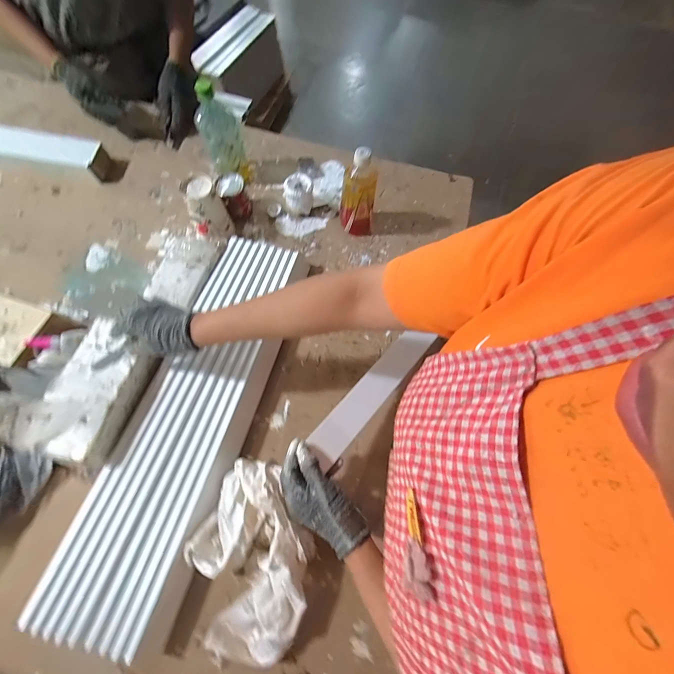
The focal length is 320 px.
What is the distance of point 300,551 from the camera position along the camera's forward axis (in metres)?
0.424

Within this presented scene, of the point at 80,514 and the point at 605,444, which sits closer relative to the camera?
the point at 605,444

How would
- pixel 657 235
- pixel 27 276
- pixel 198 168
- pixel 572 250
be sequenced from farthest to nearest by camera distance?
pixel 198 168
pixel 27 276
pixel 572 250
pixel 657 235

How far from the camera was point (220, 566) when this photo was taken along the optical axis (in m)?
0.432

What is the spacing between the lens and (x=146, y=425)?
0.509m

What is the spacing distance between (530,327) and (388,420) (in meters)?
0.389

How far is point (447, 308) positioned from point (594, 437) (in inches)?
5.47

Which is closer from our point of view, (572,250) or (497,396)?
(572,250)

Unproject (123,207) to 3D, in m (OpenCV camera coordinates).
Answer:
(-0.508, -0.307, 0.749)

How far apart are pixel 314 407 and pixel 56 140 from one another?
2.725ft

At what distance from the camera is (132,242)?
718mm

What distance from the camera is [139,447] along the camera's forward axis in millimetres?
496

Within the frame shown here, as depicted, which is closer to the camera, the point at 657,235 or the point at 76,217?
the point at 657,235

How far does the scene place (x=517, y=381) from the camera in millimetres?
202

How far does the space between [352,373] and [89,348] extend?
0.443 meters

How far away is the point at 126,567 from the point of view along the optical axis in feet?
1.410

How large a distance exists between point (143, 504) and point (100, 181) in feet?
2.425

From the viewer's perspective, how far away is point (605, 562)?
14.7cm

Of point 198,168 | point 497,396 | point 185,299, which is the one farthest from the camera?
point 198,168

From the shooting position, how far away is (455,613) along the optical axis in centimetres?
19.1

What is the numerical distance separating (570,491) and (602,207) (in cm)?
15.7

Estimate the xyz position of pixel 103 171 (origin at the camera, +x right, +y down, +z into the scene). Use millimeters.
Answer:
(-560, -397, 756)

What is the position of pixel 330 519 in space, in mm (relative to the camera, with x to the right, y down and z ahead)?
(-8, 220, 381)
